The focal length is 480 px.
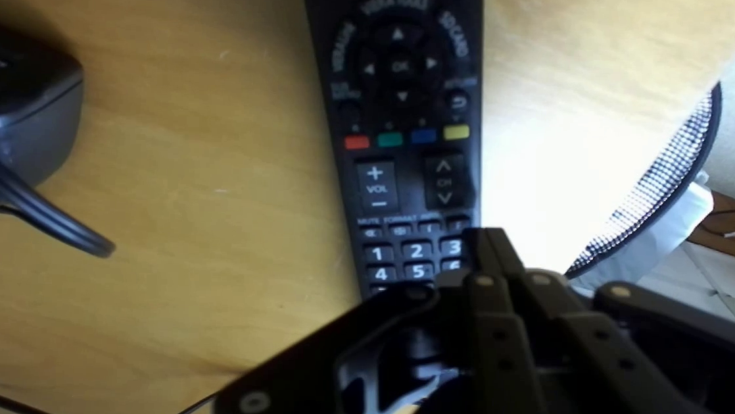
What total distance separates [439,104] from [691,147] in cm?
54.5

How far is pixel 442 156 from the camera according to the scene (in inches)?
6.20

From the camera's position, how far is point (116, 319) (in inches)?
9.28

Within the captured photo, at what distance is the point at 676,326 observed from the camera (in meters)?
0.103

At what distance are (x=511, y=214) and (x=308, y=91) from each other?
0.310 feet

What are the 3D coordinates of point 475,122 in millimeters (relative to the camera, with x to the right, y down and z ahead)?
(34, -27, 152)

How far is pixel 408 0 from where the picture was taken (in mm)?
132

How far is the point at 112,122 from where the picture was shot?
17.7cm

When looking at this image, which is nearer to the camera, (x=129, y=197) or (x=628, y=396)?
(x=628, y=396)

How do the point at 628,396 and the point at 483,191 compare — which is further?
the point at 483,191

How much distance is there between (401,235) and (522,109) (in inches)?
2.47

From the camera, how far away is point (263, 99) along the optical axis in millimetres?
170

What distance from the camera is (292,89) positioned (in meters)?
0.168

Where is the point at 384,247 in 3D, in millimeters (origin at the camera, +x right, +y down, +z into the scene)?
(7, 15, 180)

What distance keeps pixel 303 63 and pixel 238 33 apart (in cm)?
2.2

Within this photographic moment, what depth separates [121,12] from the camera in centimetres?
15.6

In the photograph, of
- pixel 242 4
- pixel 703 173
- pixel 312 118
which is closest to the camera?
pixel 242 4

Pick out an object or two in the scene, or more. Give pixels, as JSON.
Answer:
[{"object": "button", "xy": [455, 247]}]
